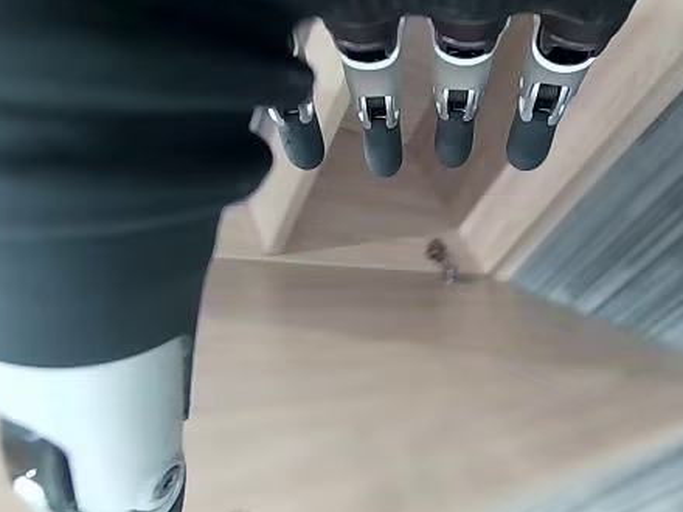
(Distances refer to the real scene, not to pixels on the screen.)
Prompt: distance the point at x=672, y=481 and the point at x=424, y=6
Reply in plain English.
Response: About 71.5 cm apart.

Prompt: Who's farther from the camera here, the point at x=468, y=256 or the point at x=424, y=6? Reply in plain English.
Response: The point at x=468, y=256 lies farther out.

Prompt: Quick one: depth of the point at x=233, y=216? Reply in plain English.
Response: Its depth is about 57.5 cm.

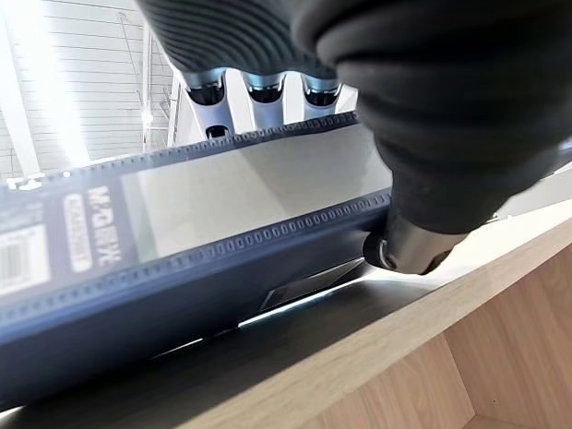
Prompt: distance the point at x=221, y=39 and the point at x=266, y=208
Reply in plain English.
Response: About 5.3 cm apart.

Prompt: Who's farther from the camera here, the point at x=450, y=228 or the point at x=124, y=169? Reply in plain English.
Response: The point at x=124, y=169 lies farther out.

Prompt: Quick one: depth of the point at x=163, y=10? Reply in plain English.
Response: Its depth is about 7.3 cm.

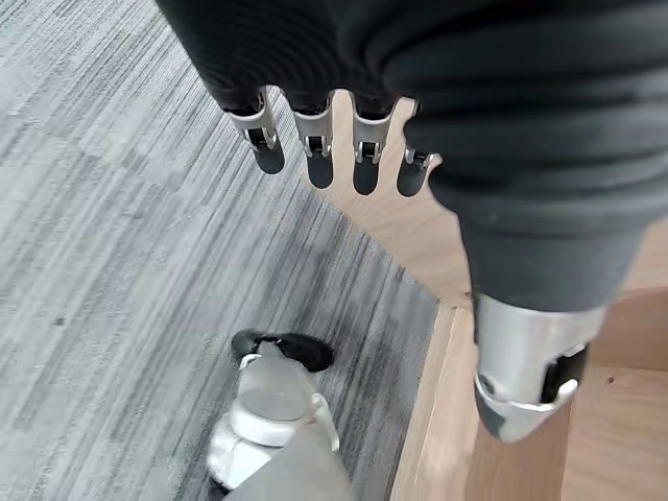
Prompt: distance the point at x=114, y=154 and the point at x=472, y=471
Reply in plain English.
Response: About 84.0 cm apart.

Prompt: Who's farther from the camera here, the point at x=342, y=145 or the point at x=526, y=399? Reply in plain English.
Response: The point at x=342, y=145 lies farther out.

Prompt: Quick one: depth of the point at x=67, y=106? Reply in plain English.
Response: Its depth is about 54.3 cm.

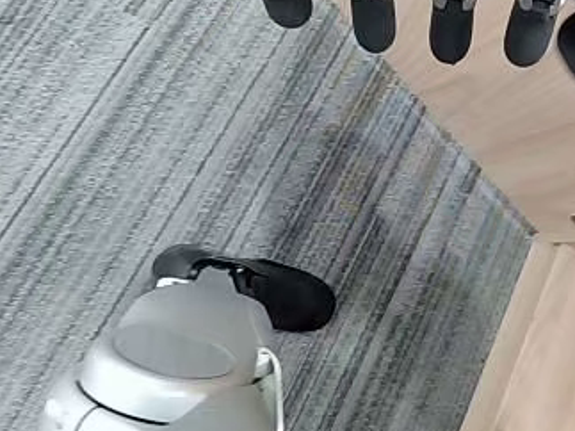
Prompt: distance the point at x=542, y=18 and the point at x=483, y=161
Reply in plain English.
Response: About 48.1 cm apart.

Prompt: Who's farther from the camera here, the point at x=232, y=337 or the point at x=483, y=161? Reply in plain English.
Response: The point at x=483, y=161 lies farther out.

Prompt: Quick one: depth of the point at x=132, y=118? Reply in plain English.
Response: Its depth is about 58.8 cm.

